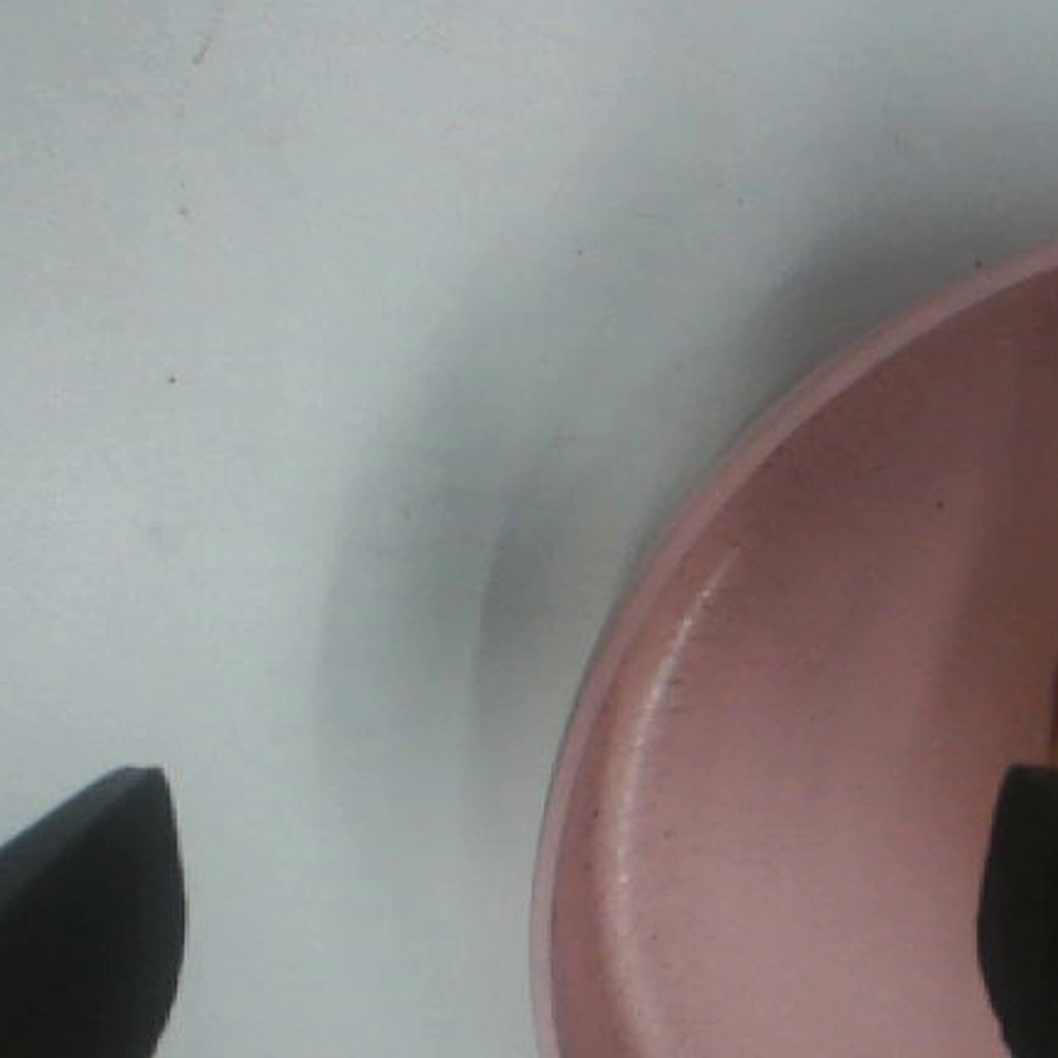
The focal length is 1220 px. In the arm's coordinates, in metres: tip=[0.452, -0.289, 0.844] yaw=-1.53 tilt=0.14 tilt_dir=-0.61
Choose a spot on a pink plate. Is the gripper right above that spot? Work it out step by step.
Pink plate: at (820, 677)
Spot straight below the gripper: (524, 591)
Gap right in the image: about 0.050 m
Gap up in the image: about -0.016 m
Image right, in the arm's axes = (cos(yaw), sin(yaw)) = (cos(-1.53), sin(-1.53)) = (0.041, -0.999)
Image up, in the arm's axes = (-sin(yaw), cos(yaw)) = (0.999, 0.041)
Move = gap right * image right + gap up * image up = 0.050 * (0.041, -0.999) + (-0.016) * (0.999, 0.041) = (-0.014, -0.051) m
Target = tip + move = (0.452, -0.289) + (-0.014, -0.051) = (0.438, -0.340) m
Length of the move = sqrt((-0.014)^2 + (-0.051)^2) = 0.053 m
Lined up (within 0.02 m)? 0.053 >= 0.02, so no
